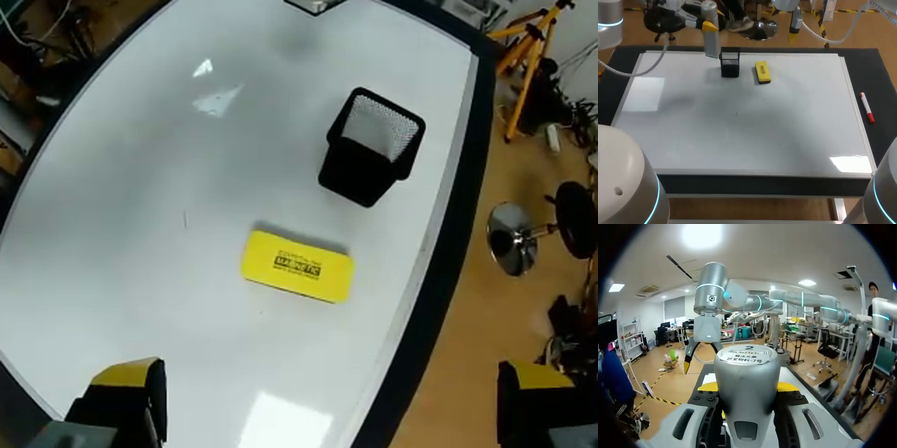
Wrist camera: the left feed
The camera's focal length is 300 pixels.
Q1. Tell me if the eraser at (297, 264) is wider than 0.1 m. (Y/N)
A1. N

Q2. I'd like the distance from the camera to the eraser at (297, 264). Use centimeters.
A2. Approx. 28.5 cm

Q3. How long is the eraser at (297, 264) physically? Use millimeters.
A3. Approx. 109 mm

